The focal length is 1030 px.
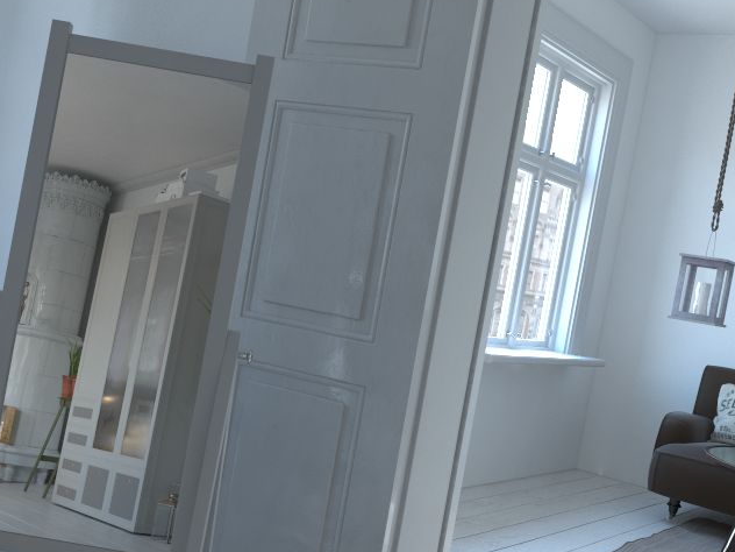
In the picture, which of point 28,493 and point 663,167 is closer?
point 28,493

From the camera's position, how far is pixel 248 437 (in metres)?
2.84

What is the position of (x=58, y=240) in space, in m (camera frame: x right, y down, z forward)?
(-0.66, -0.08, 2.22)

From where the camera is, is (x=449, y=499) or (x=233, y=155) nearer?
(x=233, y=155)

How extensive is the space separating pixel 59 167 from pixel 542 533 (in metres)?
3.19

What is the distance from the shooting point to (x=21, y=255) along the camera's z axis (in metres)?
2.20

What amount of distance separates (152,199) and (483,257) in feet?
3.30

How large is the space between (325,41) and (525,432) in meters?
3.63

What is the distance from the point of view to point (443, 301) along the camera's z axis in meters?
2.71

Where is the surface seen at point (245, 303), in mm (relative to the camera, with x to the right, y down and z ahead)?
(-339, 77, 2870)

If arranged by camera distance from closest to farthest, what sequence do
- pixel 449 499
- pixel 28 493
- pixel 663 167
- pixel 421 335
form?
pixel 28 493 < pixel 421 335 < pixel 449 499 < pixel 663 167

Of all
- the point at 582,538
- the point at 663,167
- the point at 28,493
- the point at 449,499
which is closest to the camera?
the point at 28,493

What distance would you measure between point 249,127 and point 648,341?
4.73 meters

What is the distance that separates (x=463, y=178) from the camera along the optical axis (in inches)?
106

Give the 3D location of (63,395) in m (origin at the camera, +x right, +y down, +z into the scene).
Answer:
(-0.65, 0.26, 2.19)

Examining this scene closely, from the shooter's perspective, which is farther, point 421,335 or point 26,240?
point 421,335

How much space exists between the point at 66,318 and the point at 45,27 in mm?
1901

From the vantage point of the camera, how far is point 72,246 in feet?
7.27

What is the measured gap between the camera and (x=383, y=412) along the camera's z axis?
2.67 meters

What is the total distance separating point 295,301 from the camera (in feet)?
9.18

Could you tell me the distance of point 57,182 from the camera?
223 centimetres

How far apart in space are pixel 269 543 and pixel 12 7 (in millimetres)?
2295

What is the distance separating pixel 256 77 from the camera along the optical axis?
2242 mm
